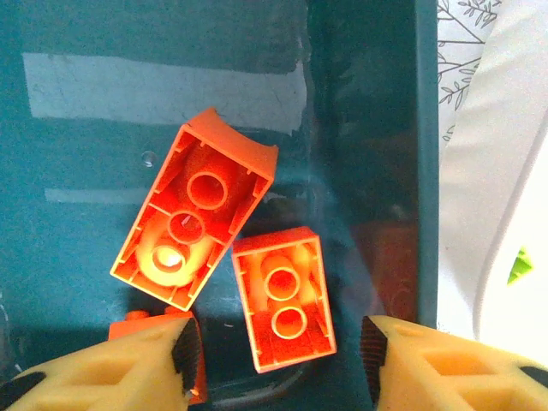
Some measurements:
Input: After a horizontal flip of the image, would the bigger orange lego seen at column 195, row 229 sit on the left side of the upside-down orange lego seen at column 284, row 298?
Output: no
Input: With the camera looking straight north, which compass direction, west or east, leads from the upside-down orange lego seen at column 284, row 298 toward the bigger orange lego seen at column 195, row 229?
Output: west
